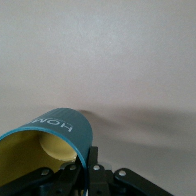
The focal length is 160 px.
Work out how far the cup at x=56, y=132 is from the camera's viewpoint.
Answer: Approx. 4.5 inches
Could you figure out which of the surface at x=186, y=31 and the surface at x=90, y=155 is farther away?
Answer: The surface at x=186, y=31
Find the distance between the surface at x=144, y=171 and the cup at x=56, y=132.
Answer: Approx. 7.5 inches
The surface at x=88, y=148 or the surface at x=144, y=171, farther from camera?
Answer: The surface at x=144, y=171
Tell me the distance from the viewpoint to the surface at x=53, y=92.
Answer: Approx. 10.0 inches
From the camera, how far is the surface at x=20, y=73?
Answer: Approx. 10.3 inches
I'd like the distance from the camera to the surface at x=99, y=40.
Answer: Approx. 9.1 inches
